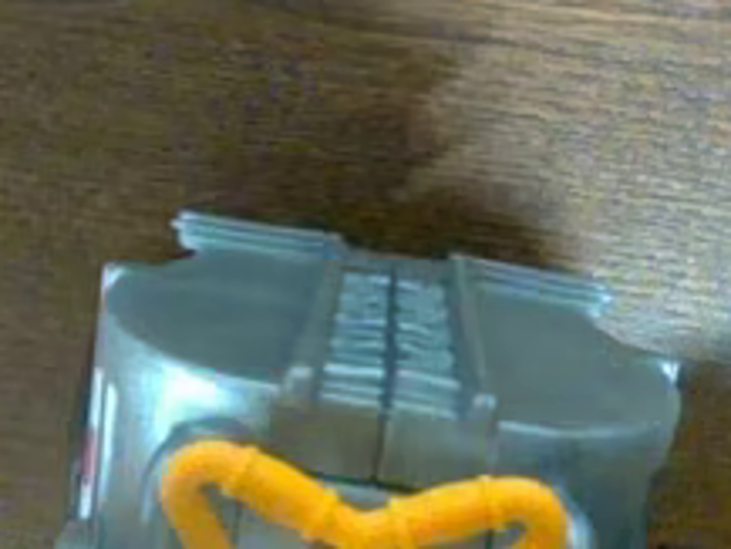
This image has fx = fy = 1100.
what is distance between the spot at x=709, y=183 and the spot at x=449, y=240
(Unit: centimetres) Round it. 3
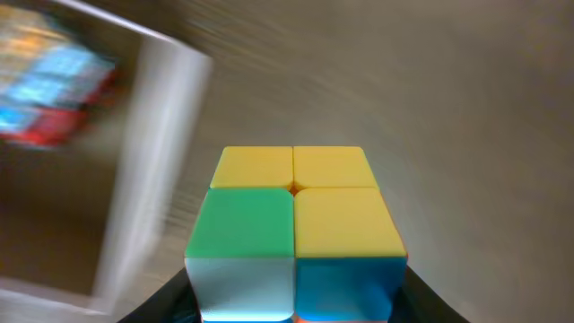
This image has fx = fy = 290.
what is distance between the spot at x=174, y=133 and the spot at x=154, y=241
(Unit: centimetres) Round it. 11
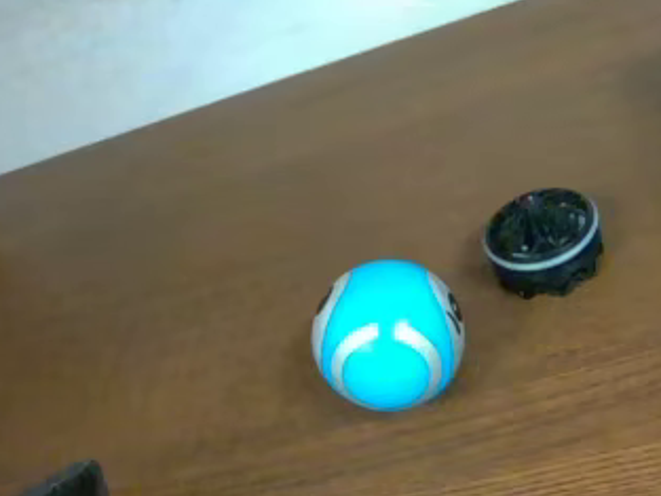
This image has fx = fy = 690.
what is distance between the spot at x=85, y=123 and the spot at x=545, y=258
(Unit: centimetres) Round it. 52
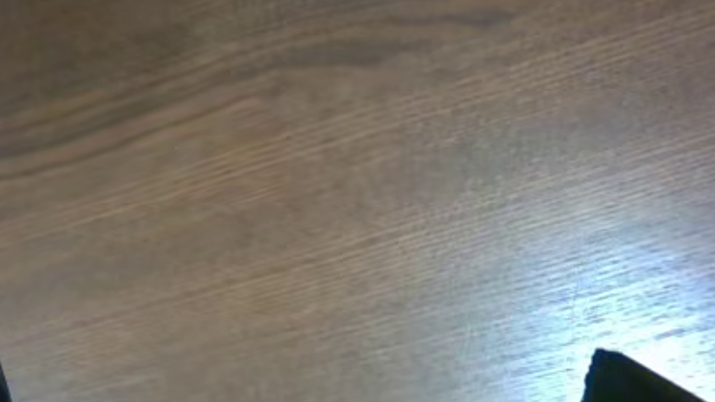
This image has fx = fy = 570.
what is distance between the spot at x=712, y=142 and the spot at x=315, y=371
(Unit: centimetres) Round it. 19
